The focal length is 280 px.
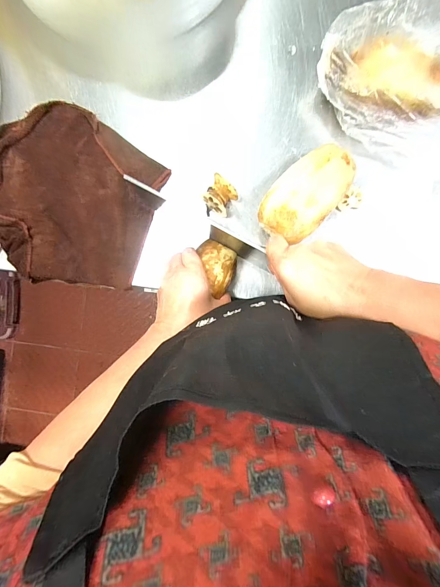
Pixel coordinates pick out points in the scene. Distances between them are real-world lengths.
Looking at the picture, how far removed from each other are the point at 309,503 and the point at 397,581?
0.036 metres

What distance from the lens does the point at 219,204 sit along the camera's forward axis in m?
0.384

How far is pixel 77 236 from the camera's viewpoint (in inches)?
16.59

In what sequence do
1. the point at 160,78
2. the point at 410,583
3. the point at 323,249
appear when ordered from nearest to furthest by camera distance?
the point at 410,583 → the point at 323,249 → the point at 160,78

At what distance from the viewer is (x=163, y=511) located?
134mm

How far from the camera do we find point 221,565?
0.116 m

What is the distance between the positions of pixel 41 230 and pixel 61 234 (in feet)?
0.106

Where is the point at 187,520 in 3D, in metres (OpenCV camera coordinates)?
(-0.015, 0.102, 0.128)

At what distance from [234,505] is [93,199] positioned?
418 mm

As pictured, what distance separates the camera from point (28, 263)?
16.75 inches

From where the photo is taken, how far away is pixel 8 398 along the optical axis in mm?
1227

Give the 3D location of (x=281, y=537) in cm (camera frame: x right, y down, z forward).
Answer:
(2.5, 10.0, 11.6)

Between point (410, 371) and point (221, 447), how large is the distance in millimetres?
118

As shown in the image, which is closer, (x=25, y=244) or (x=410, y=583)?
(x=410, y=583)

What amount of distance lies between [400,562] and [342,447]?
4.3 centimetres

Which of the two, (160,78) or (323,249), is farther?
(160,78)

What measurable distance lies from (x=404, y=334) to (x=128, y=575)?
202 mm

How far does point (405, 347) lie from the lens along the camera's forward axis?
0.602 feet

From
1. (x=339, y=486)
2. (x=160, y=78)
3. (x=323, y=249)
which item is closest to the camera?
(x=339, y=486)

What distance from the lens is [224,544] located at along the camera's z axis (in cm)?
12.1

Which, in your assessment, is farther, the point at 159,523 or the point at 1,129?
the point at 1,129

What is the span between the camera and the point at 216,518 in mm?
129

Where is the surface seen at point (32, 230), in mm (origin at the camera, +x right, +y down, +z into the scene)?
(-278, -94, 421)
